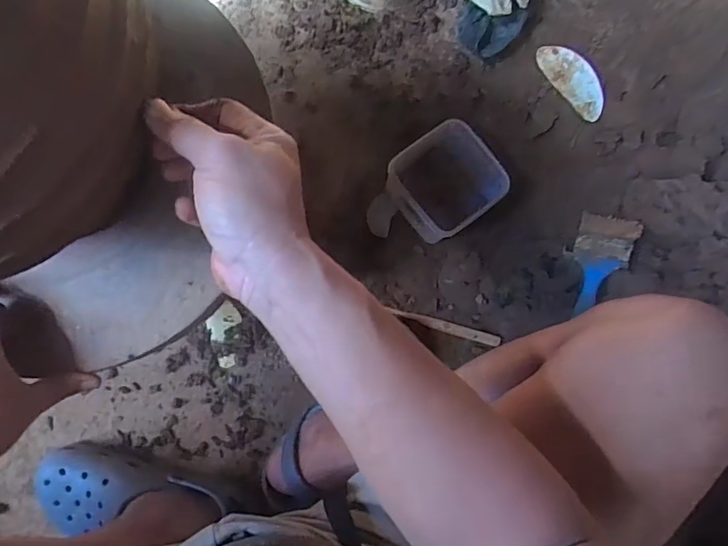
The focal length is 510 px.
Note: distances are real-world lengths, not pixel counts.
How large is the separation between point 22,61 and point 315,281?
0.172m

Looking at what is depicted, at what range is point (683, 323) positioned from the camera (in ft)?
1.265

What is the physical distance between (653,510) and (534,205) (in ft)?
1.638

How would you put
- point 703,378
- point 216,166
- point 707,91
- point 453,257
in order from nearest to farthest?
point 216,166 → point 703,378 → point 453,257 → point 707,91

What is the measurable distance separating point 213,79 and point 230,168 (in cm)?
24.3

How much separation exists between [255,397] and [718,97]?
0.859 meters

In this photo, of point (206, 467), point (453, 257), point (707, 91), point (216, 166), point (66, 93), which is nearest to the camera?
point (66, 93)

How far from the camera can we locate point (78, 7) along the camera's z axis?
23.8 centimetres

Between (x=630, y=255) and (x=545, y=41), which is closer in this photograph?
(x=630, y=255)

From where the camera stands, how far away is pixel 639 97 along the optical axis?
0.810m

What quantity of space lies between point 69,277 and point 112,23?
269mm

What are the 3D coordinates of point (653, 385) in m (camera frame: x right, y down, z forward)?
(0.208, 0.081, 0.373)

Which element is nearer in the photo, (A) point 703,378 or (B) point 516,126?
(A) point 703,378

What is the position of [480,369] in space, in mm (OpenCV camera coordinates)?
(106, 88, 467)

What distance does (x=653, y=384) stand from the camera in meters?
0.374

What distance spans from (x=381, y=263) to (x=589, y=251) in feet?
0.959

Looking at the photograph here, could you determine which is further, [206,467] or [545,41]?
[545,41]

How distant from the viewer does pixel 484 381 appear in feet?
1.502

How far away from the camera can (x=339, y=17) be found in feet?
2.524

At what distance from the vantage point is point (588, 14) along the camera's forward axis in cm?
81.0

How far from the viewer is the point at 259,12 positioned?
2.524 feet

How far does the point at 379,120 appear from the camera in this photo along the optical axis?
2.580 ft

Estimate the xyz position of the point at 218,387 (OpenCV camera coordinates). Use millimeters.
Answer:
(-204, 159, 706)
